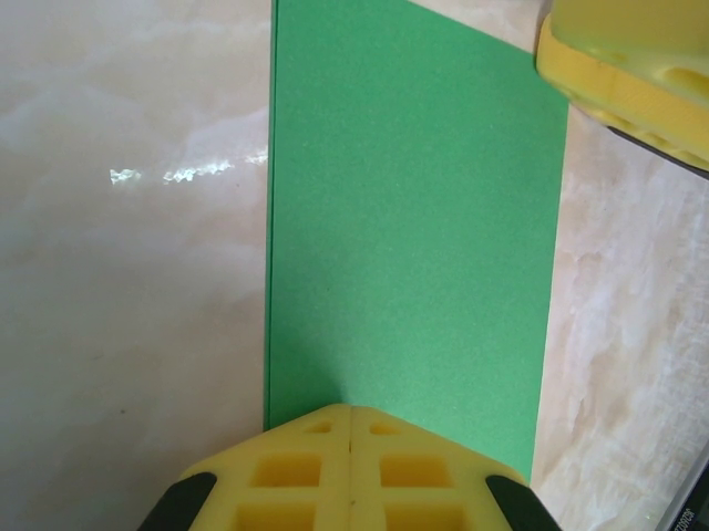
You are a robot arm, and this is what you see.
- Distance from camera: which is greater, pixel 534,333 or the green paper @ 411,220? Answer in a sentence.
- I think pixel 534,333.
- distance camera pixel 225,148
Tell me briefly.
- Around 6.8 centimetres.
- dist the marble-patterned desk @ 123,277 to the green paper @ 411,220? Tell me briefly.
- Best guess: 5.9 centimetres.
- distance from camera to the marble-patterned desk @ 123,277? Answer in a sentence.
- The depth is 6.3 centimetres.
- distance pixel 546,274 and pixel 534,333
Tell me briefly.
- Close to 1.9 centimetres.
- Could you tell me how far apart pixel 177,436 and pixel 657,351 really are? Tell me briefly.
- Just about 24.8 centimetres.
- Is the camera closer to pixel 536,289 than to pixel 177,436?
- No
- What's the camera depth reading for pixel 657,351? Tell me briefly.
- Depth: 22.8 centimetres.
